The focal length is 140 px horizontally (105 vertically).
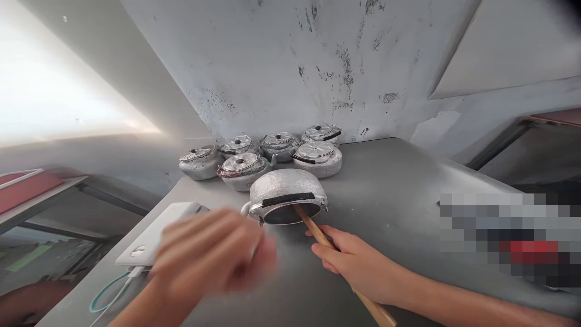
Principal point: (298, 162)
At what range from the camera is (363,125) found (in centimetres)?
60.4

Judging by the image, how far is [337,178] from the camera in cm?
40.9

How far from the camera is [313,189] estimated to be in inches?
9.87

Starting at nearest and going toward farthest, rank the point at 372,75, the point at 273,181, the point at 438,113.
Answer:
the point at 273,181 < the point at 372,75 < the point at 438,113

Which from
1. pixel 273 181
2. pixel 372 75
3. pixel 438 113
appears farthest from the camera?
pixel 438 113

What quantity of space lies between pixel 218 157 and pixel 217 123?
0.18 meters

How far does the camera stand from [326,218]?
0.31 m

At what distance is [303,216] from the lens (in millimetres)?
281

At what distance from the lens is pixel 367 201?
33.6 cm

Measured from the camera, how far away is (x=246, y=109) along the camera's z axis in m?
0.51

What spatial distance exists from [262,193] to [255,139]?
437mm

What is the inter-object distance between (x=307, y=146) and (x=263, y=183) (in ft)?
0.71

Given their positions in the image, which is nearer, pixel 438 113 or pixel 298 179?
pixel 298 179

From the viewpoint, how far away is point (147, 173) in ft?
2.55

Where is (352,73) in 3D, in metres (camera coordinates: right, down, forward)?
(0.168, -0.369, 0.448)

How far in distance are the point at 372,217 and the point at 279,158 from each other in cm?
34.2

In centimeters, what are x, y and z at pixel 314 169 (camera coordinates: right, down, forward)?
(4.1, 2.4, 38.4)

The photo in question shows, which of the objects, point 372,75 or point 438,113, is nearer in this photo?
point 372,75

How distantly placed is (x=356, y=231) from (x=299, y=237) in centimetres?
11.3

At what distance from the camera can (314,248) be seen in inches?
8.64

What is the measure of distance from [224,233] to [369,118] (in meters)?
0.66

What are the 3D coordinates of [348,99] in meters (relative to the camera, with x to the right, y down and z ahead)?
(0.175, -0.298, 0.508)

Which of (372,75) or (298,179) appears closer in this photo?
(298,179)
